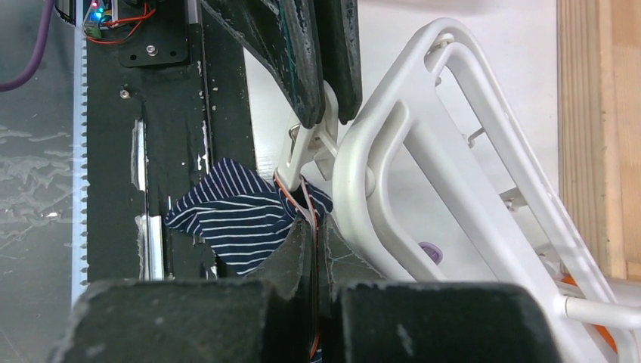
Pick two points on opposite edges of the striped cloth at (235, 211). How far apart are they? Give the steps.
Physical size ≈ 7.7 cm
Edge pixels: (211, 247), (259, 177)
Size in the image = √((259 - 211)² + (247 - 177)²) = 85 px
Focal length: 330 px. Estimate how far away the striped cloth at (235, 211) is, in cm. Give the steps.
Distance from the camera = focal length × physical size / size in the image = 330 × 7.7 / 85 = 29.9 cm
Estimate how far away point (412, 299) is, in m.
0.033
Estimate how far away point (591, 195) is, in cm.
30.1
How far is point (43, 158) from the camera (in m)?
0.309
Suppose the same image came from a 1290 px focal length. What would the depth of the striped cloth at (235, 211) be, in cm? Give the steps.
Distance from the camera = focal length × physical size / size in the image = 1290 × 7.7 / 85 = 116.9 cm
